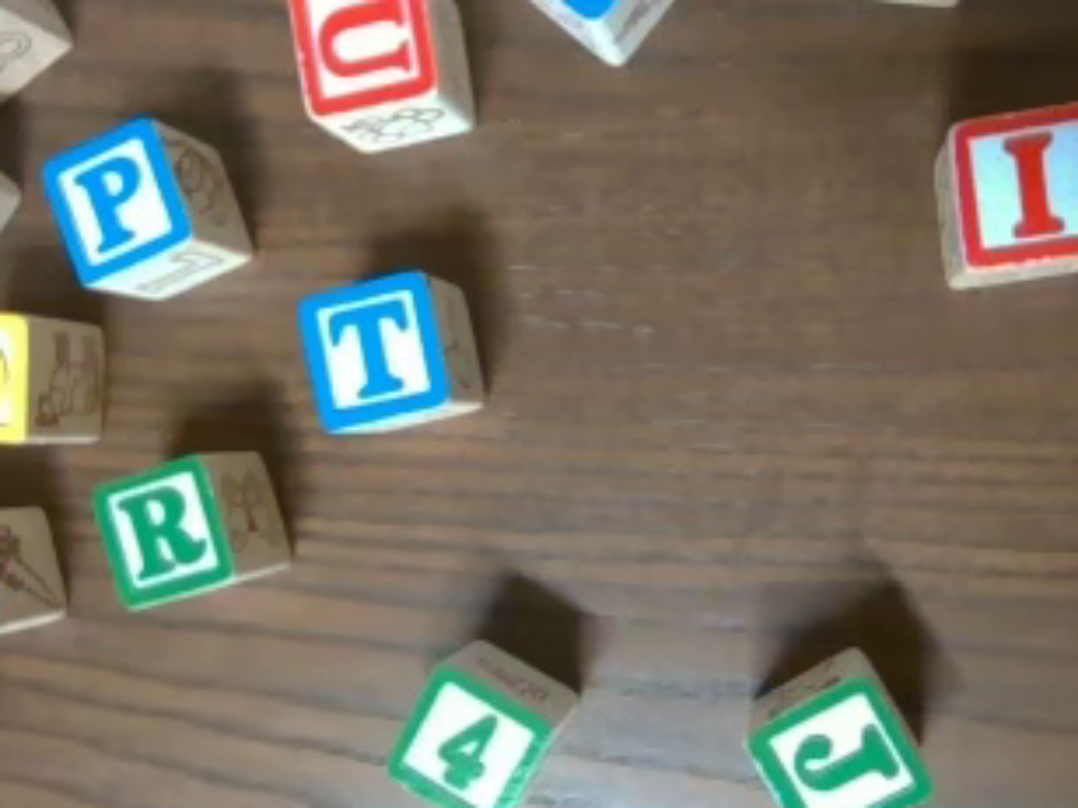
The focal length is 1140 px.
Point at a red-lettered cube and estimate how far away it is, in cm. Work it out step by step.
Pixel: (1027, 166)
Opposite edges: (1015, 115), (1038, 278)
Size in pixels = √((1038 − 1015)² + (278 − 115)²) = 165 px
True size ≈ 3.2 cm
Depth = focal length × true size ÷ size in pixels = 1140 × 3.2 ÷ 165 = 22.1 cm
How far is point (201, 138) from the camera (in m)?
0.28
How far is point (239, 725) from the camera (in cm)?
29.3
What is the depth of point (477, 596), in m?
0.28
